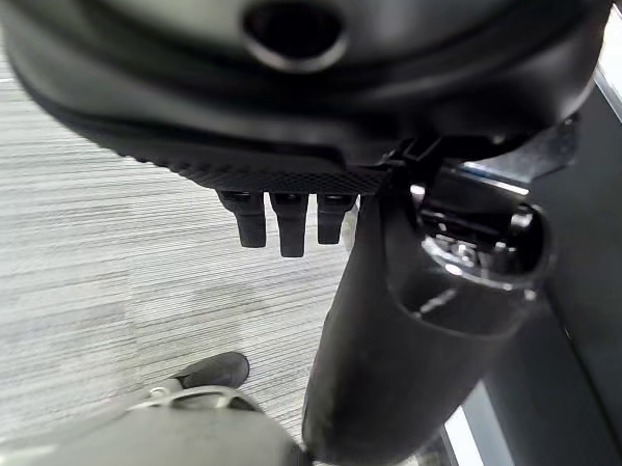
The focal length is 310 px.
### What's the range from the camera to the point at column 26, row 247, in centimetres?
55.4

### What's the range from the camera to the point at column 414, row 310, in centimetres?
7.6

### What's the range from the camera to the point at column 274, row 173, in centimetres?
8.0

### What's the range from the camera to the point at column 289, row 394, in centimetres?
56.3

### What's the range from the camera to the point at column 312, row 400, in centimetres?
11.4

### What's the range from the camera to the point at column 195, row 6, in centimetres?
4.7

